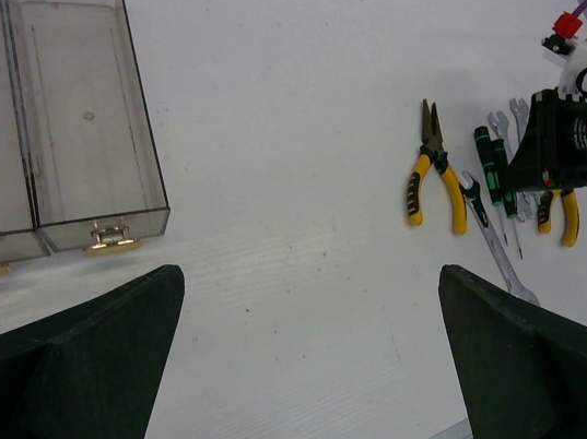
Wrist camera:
> Which word, left or right, makes 'the wrench near 470,187 is not to the ___ of the gripper' false from the camera's view?
Right
> To keep a napkin apart from the wrench near 470,187, which side of the photo, right or left, should it be placed on?
Left
